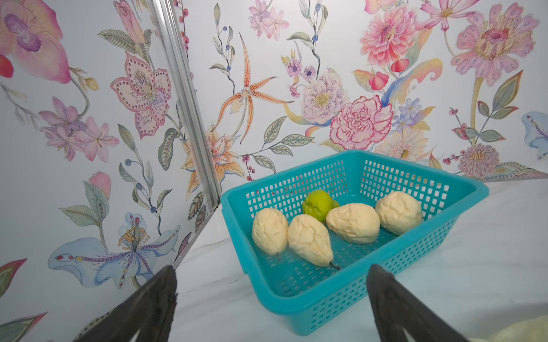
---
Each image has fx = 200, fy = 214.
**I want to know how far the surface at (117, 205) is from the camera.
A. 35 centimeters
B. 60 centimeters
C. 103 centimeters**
A

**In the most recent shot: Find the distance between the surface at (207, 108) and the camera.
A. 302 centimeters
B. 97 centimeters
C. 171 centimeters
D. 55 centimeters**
D

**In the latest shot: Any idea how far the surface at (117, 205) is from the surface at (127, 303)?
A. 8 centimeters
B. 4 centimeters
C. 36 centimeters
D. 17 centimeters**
C

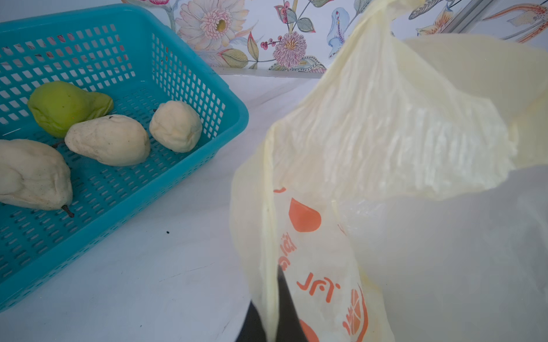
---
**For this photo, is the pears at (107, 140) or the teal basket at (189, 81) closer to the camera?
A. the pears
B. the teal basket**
A

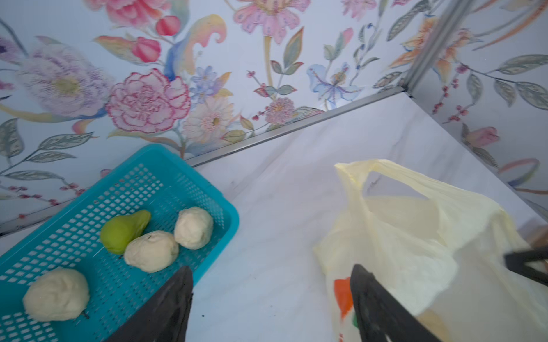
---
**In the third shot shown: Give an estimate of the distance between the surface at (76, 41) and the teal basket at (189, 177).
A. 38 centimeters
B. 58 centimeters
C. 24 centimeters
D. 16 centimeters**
C

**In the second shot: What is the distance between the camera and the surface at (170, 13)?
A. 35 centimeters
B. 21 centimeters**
A

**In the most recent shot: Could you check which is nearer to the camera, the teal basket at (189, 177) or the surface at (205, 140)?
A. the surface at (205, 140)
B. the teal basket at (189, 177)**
B

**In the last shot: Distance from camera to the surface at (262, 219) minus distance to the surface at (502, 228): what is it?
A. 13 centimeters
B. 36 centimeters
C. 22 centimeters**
C

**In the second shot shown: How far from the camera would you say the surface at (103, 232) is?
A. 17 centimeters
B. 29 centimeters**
A

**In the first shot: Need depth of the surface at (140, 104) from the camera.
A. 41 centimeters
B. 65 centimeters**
A

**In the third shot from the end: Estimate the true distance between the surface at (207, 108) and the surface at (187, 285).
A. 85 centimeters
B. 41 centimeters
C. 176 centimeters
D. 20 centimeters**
B

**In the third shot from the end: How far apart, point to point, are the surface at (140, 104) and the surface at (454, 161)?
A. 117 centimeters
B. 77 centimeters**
B

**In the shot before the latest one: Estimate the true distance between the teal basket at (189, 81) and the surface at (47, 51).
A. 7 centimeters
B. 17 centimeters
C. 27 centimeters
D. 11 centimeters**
B

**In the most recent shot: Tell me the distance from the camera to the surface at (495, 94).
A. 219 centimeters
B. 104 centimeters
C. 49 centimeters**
C

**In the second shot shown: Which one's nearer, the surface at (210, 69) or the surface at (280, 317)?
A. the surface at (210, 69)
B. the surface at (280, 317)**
B

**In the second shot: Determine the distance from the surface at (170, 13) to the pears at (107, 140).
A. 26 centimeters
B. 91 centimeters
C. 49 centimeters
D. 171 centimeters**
A

